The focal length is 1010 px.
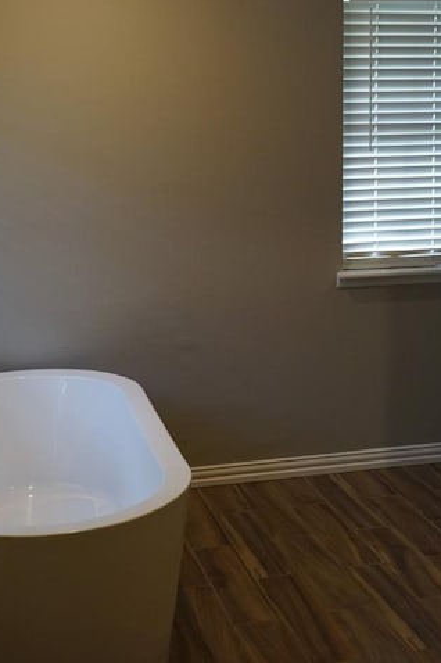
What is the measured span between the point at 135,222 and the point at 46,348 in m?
0.62

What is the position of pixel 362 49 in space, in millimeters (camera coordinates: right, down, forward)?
(598, -1186, 4162)

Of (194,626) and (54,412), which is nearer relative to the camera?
(194,626)

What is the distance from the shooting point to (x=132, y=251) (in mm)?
4102

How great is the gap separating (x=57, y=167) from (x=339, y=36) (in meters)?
1.28

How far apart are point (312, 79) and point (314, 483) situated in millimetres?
1703

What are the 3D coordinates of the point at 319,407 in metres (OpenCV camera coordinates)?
(0.43, 0.32, 4.43)

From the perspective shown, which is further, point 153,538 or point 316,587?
point 316,587

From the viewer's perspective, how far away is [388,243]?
4363 mm

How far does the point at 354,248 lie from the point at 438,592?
1542mm

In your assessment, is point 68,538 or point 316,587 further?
point 316,587

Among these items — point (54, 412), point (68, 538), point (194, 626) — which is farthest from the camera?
point (54, 412)

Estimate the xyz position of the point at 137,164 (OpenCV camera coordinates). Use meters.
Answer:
(-0.33, -0.67, 4.03)

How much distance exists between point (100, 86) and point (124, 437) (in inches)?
54.2

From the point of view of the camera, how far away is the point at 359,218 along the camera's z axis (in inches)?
170

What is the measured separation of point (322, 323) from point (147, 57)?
134 cm

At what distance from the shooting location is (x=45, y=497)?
12.7 feet

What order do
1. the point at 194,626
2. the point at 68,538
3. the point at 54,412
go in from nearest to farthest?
the point at 68,538 < the point at 194,626 < the point at 54,412

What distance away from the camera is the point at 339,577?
3.49 meters

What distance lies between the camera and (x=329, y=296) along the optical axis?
433 centimetres

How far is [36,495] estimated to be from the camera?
3.87 m

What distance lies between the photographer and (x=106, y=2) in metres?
3.86

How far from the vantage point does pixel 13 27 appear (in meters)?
3.81
